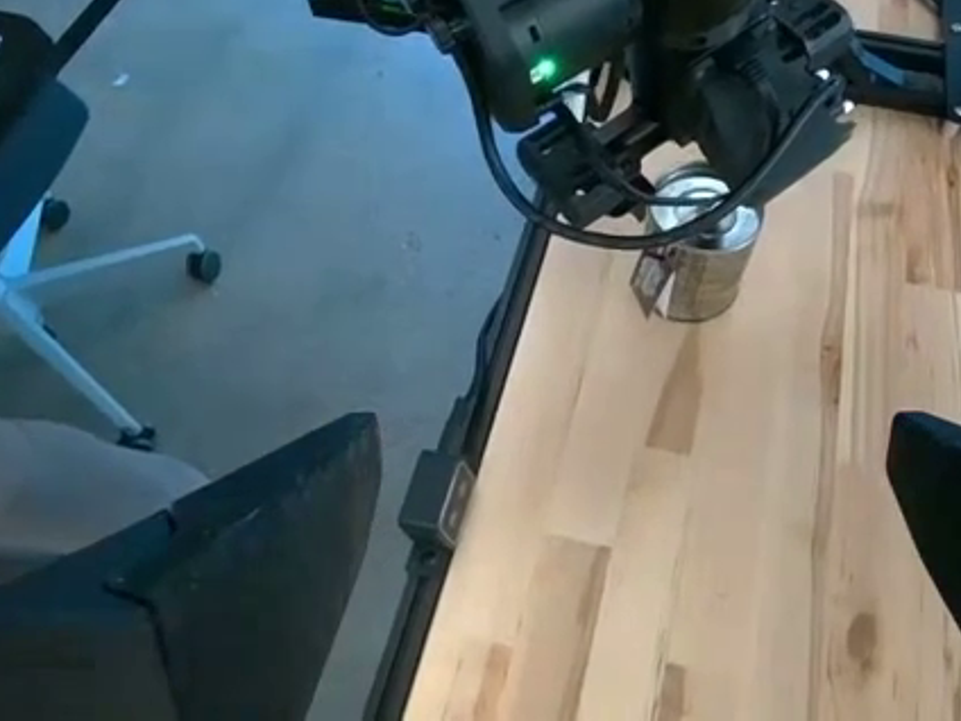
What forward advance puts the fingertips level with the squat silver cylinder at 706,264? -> 36.4 centimetres.
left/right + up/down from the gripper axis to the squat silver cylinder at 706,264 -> Right by 7.0 centimetres / down by 8.2 centimetres.
